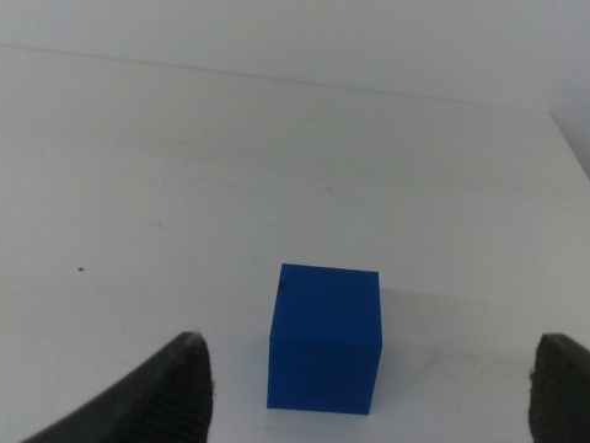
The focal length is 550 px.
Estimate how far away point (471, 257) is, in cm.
38.5
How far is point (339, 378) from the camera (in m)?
0.25
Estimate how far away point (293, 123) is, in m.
0.54
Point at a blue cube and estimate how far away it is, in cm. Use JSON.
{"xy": [325, 340], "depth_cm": 23.7}
